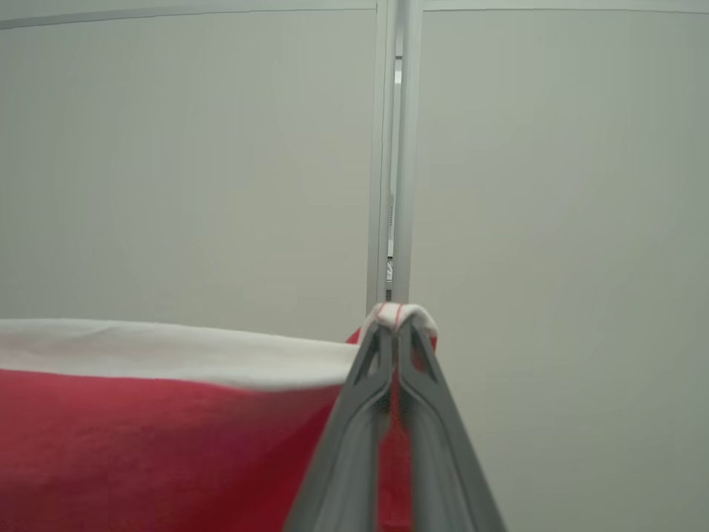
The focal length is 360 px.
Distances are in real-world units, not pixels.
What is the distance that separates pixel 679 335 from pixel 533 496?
34.9cm

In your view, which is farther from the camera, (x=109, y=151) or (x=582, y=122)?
(x=109, y=151)

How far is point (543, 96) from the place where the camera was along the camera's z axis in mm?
566

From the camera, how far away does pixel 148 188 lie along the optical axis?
0.704 m

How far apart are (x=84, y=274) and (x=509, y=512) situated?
0.876 m

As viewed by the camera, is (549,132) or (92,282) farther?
(92,282)

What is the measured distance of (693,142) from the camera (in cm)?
51.2

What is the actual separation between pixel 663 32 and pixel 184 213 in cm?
87.3

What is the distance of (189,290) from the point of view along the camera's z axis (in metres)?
0.691

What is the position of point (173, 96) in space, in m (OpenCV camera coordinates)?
(-0.331, -0.312, 0.691)

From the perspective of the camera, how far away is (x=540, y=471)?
22.05 inches

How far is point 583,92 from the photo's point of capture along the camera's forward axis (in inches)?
21.71

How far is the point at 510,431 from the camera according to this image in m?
0.573

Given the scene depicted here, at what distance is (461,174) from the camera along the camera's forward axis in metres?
0.596

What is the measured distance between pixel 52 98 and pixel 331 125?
1.843ft

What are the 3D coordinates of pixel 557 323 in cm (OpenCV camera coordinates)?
(32.7, 9.3, 55.9)

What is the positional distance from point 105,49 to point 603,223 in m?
0.954

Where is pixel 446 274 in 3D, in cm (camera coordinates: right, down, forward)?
(15.5, 1.5, 60.2)

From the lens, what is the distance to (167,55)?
2.270ft

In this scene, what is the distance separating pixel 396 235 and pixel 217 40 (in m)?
0.483
